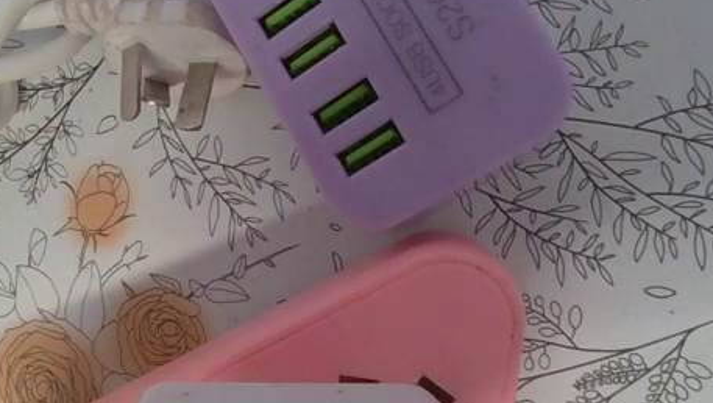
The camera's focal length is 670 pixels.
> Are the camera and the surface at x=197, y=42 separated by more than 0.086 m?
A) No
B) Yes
B)
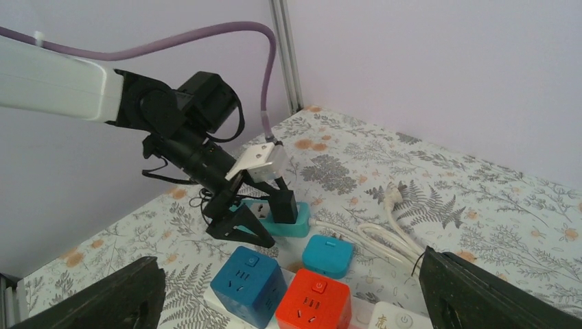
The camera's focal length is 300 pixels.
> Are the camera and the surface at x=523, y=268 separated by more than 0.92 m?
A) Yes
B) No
B)
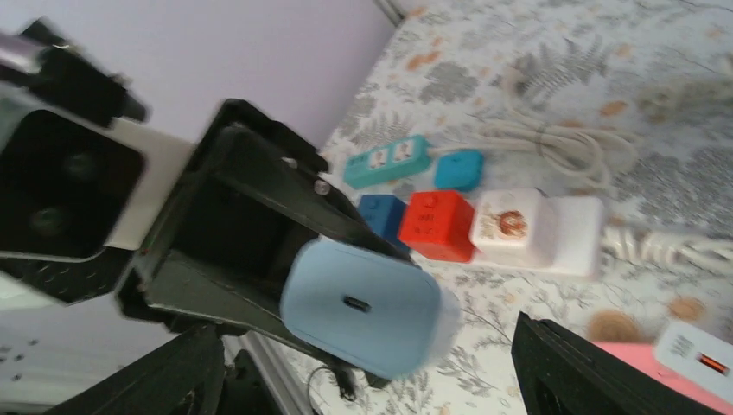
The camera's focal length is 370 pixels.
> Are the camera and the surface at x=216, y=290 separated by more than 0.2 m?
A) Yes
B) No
B)
